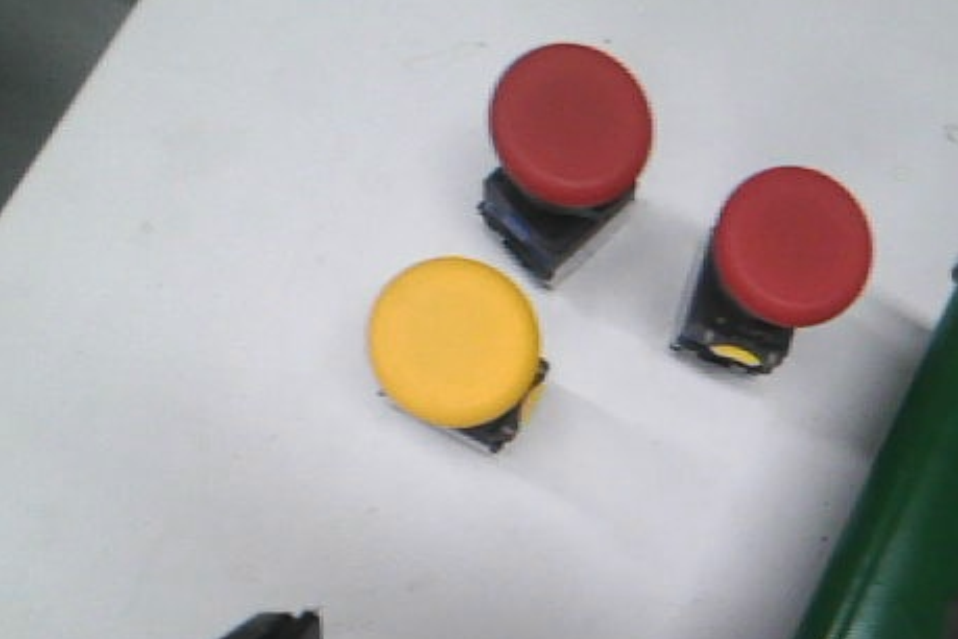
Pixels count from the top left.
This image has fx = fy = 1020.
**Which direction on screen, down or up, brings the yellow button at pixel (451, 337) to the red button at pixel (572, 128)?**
up

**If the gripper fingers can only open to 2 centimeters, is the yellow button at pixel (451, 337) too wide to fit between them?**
yes

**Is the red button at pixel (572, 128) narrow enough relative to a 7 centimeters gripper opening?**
yes

